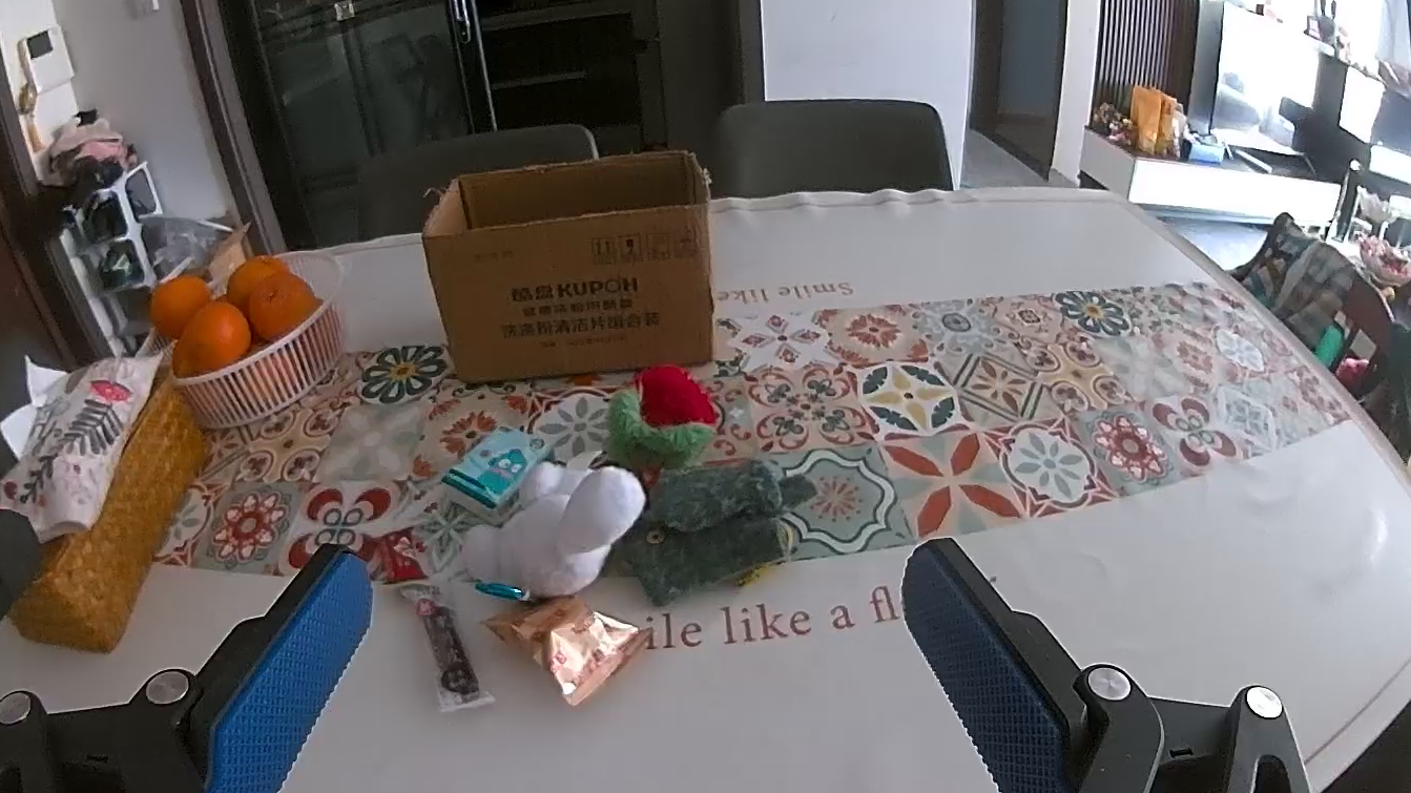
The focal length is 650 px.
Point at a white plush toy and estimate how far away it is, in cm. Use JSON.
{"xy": [575, 510], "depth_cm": 33.4}
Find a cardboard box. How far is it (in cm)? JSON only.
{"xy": [558, 269], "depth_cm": 50.8}
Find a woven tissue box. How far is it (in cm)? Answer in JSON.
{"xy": [149, 468], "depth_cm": 43.7}
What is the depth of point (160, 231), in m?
1.56
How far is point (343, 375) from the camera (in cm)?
62.0
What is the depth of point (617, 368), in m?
0.57
